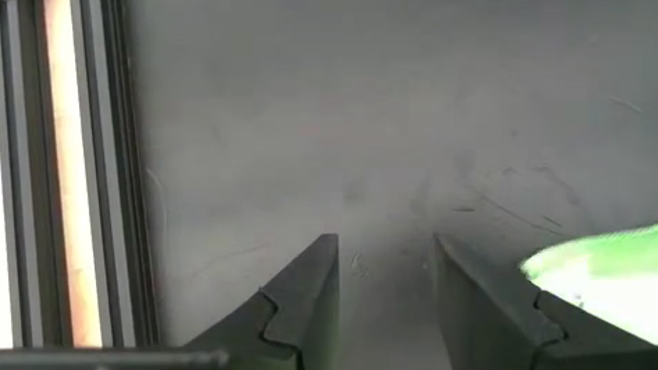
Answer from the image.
- How far is the spot at pixel (267,291) to the spot at pixel (515,0)? Use centimetres.
- 20.0 centimeters
- So how far away from us is the spot at pixel (411,191) in this picture? Use centimetres.
- 21.6 centimeters
- The spot at pixel (267,291) vs the spot at pixel (217,290): is the first one farther from the camera? Answer yes or no.
- No
